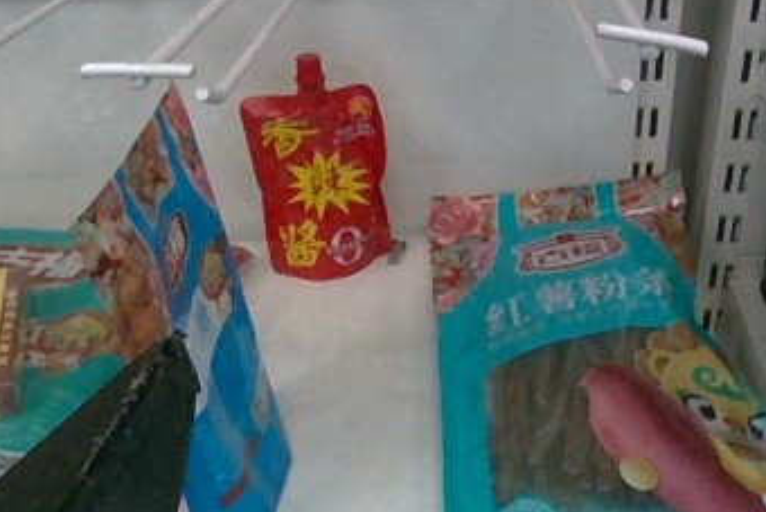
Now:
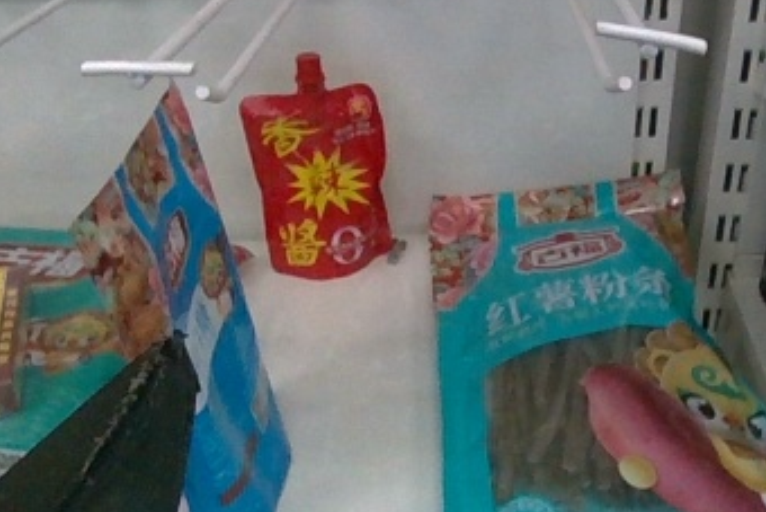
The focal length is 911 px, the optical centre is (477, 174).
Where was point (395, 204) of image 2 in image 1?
[395, 204]
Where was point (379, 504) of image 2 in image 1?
[380, 505]
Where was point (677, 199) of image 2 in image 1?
[677, 200]
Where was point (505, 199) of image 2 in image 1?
[506, 200]
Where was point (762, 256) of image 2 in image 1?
[763, 256]
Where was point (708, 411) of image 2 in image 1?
[709, 412]
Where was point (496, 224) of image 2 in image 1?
[497, 225]
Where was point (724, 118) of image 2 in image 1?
[725, 119]
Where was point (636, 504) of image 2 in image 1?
[637, 505]
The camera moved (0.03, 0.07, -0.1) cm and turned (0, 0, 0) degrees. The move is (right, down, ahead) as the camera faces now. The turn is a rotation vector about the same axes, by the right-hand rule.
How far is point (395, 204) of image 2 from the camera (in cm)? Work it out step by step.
Same point in image 1: (395, 204)
Lens distortion: small
Corrected for the turn = (395, 204) rotated by (0, 0, 0) degrees = (395, 204)
Parallax in x = 395 - 395 = 0 px, too small to triangulate
Estimated depth ~ 73.7 cm
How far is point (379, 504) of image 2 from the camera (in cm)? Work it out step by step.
Same point in image 1: (380, 505)
Lens distortion: small
Corrected for the turn = (380, 505) rotated by (0, 0, 0) degrees = (380, 505)
Parallax in x = 380 - 379 = 1 px, too small to triangulate
Estimated depth ~ 51.4 cm
